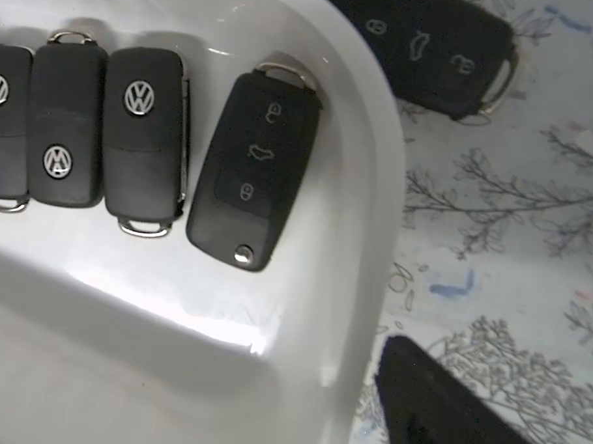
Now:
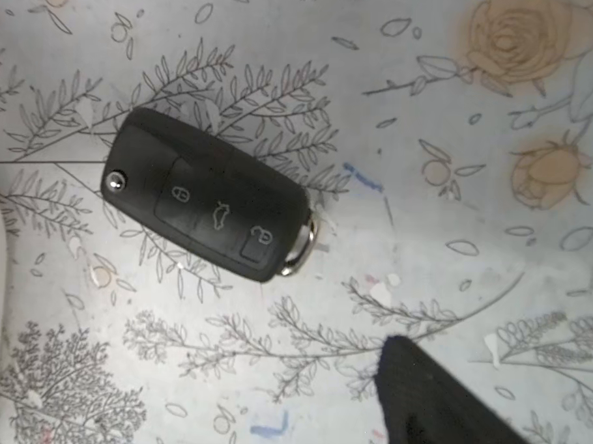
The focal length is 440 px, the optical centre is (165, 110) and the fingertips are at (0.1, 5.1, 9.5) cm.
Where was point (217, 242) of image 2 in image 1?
[413, 74]
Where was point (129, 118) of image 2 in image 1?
out of view
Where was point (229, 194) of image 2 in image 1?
[429, 24]
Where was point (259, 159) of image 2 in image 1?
out of view
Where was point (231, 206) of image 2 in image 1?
[431, 35]
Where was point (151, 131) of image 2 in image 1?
out of view
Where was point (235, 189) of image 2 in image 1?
[435, 19]
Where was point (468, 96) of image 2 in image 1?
out of view
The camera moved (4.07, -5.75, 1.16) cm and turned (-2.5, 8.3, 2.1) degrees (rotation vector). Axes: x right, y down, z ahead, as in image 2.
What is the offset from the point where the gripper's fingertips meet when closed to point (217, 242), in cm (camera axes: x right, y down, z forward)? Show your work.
In image 1: (413, 74)
Lens distortion: small
Without the rotation = (413, 74) rotated by (2.5, -8.3, -2.1) degrees = (334, 50)
Disparity in y = 50 - 242 = -192 px
Pixels from centre = 50 - 110 = -60 px
Depth = (focal length × move down - pixels from centre × move ahead) / disparity = (440 × (-5.75) - (-60) × 1.16) / (-192) = (-2530 - (-69.6)) / (-192) = -2460.4 / (-192) = 12.8 cm
Right of the camera ≈ 1.5 cm
Down from the camera ≈ 3.6 cm
Offset = (right, down, depth) - fingertips = (1.5, 3.6, 12.8) - (0.1, 5.1, 9.5) = (1.4, -1.5, 3.3) cm
Between the fingers? no
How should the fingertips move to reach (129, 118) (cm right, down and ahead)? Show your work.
In image 1: out of view, so can't triangulate
Depth by eye ≈ 14.3 cm
Right of the camera = (x - centre x) × depth / focal length = (129 - 165) × 14.3 / 440 = -1.2 cm
Down from the camera = (y - centre y) × depth / focal length = (118 - 110) × 14.3 / 440 = 0.3 cm
Offset = (right, down, depth) - fingertips = (-1.2, 0.3, 14.3) - (0.1, 5.1, 9.5) = (-1.3, -4.8, 4.8) cm
Between the fingers? no
